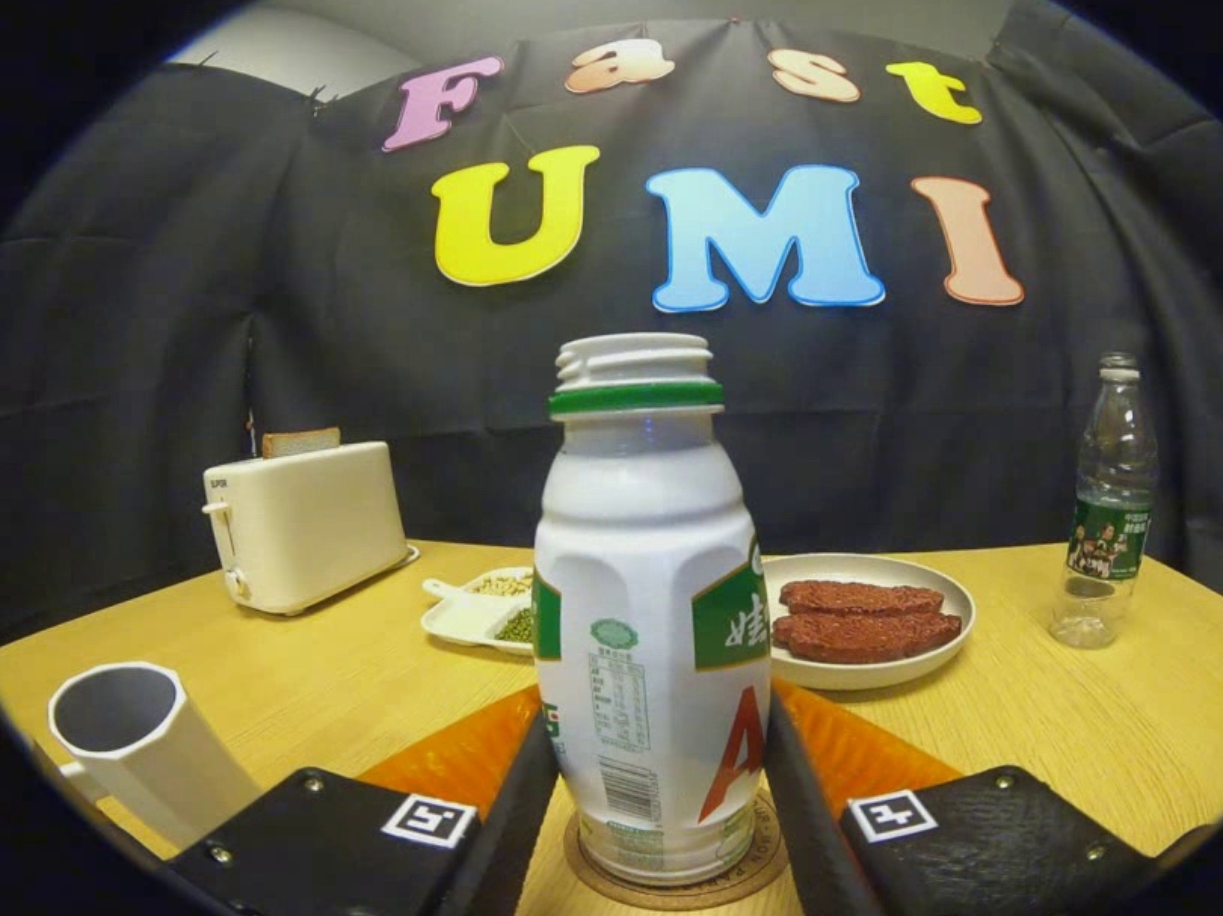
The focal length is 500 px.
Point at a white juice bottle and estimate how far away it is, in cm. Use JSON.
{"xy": [654, 628], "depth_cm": 9.4}
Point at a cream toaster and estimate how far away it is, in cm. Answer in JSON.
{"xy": [305, 515], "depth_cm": 42.6}
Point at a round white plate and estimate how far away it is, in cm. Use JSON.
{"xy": [802, 568], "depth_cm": 39.4}
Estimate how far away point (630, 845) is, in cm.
10.9
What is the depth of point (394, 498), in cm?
58.0
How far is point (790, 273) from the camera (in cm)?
67.6
